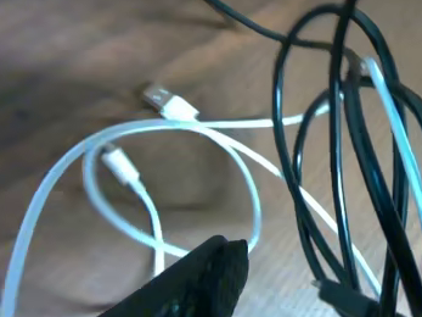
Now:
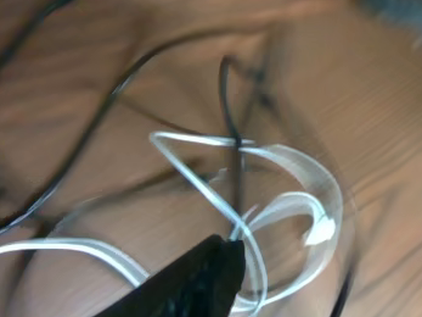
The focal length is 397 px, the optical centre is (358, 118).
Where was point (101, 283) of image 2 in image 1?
out of view
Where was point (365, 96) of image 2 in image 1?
hidden
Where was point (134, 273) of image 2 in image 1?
out of view
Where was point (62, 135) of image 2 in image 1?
out of view
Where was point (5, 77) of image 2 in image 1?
out of view
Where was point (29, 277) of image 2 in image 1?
out of view
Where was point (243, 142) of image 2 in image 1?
hidden
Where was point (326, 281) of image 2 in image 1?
out of view
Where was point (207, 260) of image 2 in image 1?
on the gripper
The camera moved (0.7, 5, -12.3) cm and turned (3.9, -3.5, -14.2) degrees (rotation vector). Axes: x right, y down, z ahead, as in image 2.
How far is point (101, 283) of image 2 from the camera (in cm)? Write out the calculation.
Same point in image 1: out of view, so can't triangulate
Estimated depth ≈ 24.6 cm
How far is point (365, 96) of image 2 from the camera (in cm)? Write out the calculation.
Same point in image 1: hidden, so can't triangulate
Estimated depth ≈ 39.1 cm
